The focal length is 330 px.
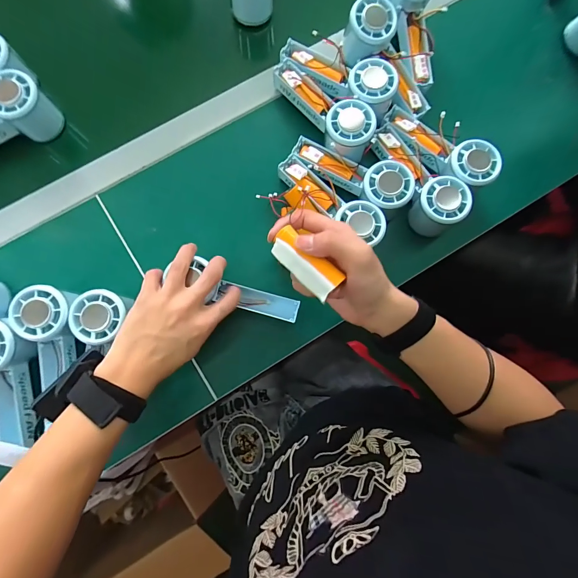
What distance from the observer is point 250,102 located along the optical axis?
0.442 meters

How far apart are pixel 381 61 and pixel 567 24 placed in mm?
308

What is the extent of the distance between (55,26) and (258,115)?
2.063 ft

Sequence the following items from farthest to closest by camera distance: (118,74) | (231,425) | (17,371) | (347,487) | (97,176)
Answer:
(118,74) → (231,425) → (97,176) → (17,371) → (347,487)

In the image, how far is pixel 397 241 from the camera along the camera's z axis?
441 millimetres

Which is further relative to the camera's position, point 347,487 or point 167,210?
point 167,210

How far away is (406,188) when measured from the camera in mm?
381

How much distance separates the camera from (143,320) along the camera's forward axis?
31.3 centimetres

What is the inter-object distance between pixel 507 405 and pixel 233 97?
18.87 inches

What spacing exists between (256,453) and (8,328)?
12.56 inches

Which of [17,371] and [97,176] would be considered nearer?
[17,371]

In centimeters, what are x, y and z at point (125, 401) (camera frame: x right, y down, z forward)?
(-14.6, 10.0, 29.6)

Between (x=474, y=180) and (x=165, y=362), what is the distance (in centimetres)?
39.5

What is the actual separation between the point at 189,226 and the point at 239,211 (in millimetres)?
70

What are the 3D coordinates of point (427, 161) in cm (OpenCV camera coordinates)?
(17.8, -16.4, 42.5)

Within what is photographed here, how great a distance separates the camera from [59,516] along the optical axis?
24.3 centimetres

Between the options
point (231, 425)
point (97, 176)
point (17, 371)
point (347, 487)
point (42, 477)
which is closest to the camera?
point (42, 477)

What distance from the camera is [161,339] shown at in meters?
0.311

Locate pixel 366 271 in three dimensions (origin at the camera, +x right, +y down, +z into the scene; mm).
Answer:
(63, -14, 272)

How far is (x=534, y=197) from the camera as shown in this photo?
1.528 ft

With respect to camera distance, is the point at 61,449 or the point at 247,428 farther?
the point at 247,428

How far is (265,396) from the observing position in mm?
490

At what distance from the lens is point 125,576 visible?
0.731 meters
